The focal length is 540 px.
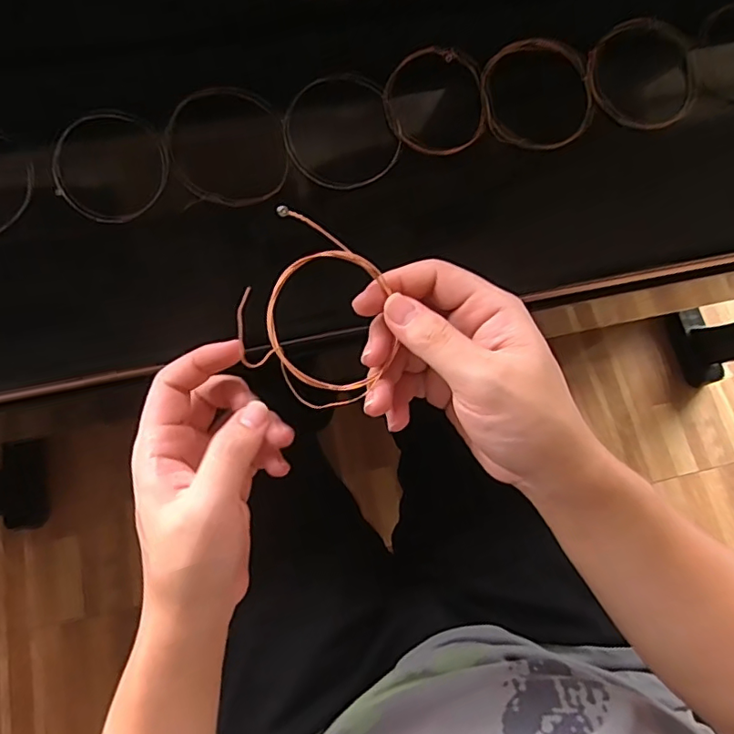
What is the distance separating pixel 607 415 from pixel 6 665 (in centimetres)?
120.5

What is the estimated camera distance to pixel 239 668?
41.3 cm

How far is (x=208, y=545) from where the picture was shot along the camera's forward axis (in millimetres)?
236

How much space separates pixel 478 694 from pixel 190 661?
0.592ft

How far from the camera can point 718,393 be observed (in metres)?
1.075

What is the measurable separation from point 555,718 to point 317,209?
0.793 meters

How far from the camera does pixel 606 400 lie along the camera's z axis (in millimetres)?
1101

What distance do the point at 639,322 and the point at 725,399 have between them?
219 millimetres

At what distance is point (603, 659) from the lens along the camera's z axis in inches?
15.45

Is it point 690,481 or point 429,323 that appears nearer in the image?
point 429,323

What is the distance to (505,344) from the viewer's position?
24.2cm

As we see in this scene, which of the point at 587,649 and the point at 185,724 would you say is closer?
the point at 185,724

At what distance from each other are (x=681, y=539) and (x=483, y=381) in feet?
0.455

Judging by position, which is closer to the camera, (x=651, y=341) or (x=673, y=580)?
(x=673, y=580)

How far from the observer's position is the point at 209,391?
291 mm

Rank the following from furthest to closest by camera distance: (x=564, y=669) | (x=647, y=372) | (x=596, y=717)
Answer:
(x=647, y=372), (x=564, y=669), (x=596, y=717)

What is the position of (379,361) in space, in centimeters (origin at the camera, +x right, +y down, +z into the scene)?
(0.6, -0.3, 25.9)

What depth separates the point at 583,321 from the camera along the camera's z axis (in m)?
1.141

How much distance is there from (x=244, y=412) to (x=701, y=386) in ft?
3.615

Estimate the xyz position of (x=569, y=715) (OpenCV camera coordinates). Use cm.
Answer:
(11.7, 20.0, 30.9)

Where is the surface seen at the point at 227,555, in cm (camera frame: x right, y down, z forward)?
(-6.3, 8.5, 24.3)

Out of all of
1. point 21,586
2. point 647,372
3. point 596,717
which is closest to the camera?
point 596,717

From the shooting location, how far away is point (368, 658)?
1.381 feet
